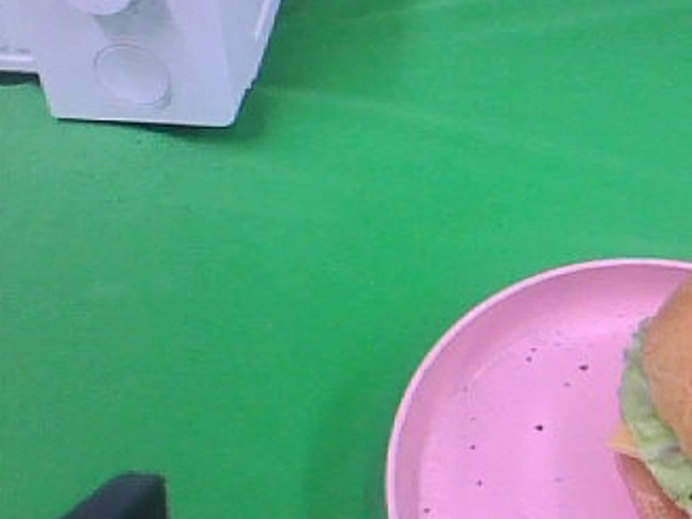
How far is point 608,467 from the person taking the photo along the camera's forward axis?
408 millimetres

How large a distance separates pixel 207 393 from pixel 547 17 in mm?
310

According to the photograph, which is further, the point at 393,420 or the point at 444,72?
the point at 444,72

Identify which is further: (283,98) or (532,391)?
(283,98)

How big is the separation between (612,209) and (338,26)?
204mm

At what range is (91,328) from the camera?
47.7 centimetres

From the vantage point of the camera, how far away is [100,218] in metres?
0.52

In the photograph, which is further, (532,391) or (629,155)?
(629,155)

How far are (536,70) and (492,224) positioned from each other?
0.399 ft

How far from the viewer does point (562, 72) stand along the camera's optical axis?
57.8 cm

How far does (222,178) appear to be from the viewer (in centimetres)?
53.4

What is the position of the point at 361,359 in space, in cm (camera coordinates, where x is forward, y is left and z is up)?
(45.6, -0.7, -4.3)

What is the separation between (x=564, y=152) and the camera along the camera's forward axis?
21.07 inches

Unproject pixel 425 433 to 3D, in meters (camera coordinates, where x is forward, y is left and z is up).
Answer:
(0.418, -0.031, -0.069)

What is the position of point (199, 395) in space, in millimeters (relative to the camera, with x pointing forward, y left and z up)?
(450, 61, -57)

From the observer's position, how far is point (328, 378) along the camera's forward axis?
1.478 ft

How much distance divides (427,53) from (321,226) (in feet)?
0.47

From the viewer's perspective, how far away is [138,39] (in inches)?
19.73

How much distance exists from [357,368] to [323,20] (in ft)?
0.82

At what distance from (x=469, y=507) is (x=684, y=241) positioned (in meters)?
0.18

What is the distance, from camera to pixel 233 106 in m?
0.53
